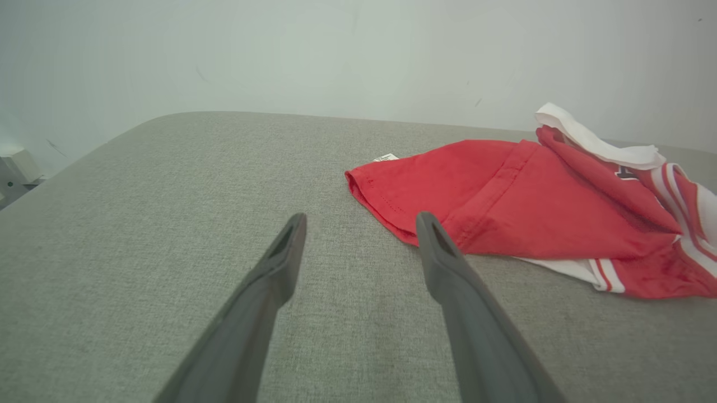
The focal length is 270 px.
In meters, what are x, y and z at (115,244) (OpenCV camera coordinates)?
(-0.187, 0.022, 0.202)

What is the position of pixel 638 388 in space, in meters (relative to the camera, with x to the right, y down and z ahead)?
(0.162, 0.100, 0.147)

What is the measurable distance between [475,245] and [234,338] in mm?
180

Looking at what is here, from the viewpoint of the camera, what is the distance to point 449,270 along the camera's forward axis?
0.08m

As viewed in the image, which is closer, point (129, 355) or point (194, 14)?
point (129, 355)

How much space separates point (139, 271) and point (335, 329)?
0.473 ft

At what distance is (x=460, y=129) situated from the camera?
1.331 ft

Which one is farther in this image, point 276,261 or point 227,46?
point 227,46

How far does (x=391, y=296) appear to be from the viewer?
0.18 metres

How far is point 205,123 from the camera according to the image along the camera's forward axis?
1.237ft

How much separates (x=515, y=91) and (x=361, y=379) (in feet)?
2.07

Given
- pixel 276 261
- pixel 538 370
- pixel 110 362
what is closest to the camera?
pixel 538 370

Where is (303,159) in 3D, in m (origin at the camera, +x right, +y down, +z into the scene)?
(-0.059, -0.060, 0.295)

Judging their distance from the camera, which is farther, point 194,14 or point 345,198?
point 194,14

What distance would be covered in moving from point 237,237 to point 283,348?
94 millimetres

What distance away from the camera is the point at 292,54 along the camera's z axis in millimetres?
532

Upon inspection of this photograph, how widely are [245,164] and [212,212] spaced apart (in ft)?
0.25

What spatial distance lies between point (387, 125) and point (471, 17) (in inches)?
11.74

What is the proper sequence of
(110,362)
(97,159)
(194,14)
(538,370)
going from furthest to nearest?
1. (194,14)
2. (97,159)
3. (110,362)
4. (538,370)

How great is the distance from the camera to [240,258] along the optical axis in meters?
0.20

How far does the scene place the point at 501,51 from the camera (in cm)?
51.8

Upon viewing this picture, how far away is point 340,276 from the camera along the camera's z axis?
18.8 cm

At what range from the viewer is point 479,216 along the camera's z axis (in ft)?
0.65
